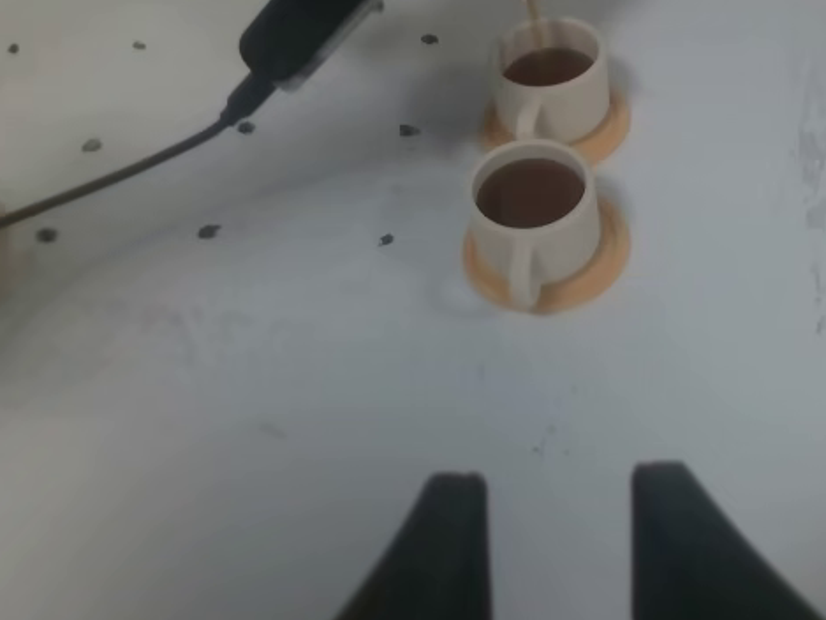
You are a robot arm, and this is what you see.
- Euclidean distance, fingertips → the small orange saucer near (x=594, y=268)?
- 0.33 meters.
